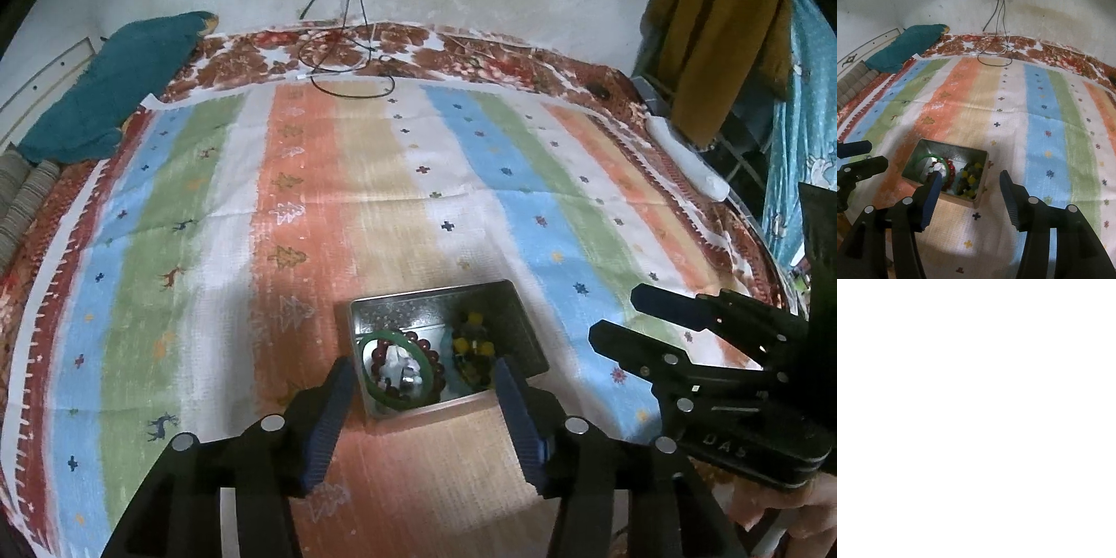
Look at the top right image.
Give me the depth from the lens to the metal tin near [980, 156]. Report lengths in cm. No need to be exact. Its depth is about 25 centimeters.
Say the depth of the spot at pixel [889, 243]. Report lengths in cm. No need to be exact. About 17 centimeters.
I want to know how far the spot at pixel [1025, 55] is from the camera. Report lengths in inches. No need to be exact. The camera is 25 inches from the spot at pixel [1025, 55].
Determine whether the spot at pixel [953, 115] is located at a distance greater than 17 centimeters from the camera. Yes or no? yes
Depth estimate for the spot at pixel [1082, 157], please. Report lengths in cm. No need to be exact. The depth is 28 centimeters.
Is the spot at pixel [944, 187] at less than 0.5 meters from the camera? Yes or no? yes
